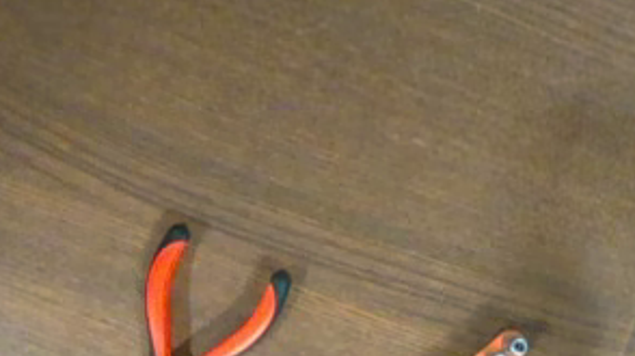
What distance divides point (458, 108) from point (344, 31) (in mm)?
77

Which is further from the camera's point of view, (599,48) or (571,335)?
(599,48)

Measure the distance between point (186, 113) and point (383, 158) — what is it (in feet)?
0.359

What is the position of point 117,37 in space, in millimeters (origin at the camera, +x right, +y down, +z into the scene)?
(-109, -76, 394)

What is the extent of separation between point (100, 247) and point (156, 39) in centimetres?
11.7

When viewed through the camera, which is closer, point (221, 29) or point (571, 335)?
point (571, 335)

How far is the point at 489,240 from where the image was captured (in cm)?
37.4

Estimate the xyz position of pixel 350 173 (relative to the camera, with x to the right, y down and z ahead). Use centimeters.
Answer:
(1.8, -0.2, 38.1)

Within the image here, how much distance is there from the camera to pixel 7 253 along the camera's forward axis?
372 mm

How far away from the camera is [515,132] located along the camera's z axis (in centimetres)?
38.5

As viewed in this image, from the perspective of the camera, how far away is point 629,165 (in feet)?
1.253

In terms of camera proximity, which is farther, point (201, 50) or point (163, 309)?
point (201, 50)

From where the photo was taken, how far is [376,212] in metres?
0.377

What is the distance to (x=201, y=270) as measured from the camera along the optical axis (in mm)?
371

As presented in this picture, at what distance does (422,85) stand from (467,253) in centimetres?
9.6

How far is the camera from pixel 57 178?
380 millimetres

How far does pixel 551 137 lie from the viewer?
38.5 cm

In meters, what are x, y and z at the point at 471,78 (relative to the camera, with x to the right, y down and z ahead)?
(0.086, -0.055, 0.391)

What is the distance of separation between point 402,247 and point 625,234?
122mm

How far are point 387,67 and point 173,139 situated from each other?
0.123m

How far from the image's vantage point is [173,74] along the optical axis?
390mm
